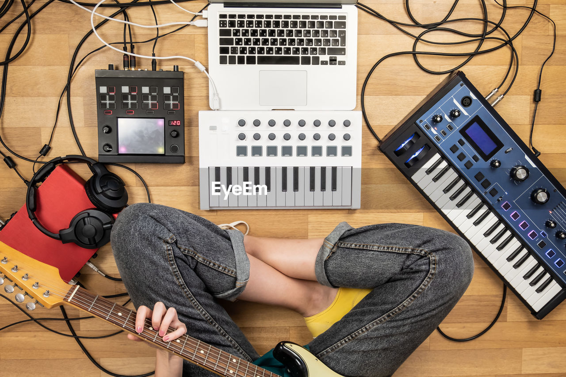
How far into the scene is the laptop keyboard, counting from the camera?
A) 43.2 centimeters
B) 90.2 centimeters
B
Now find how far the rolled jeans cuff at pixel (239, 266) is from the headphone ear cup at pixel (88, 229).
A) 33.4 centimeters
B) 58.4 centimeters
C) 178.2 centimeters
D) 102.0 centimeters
A
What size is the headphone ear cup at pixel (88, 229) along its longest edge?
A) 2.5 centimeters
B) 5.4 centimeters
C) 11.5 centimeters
C
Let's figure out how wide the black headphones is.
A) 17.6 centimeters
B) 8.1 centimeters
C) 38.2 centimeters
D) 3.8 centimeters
A
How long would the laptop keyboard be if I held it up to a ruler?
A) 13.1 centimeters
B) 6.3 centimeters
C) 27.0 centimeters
C
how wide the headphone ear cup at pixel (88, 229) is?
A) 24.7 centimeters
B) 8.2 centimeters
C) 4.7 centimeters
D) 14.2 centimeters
B
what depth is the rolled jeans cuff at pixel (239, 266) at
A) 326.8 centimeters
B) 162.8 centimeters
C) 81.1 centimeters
C
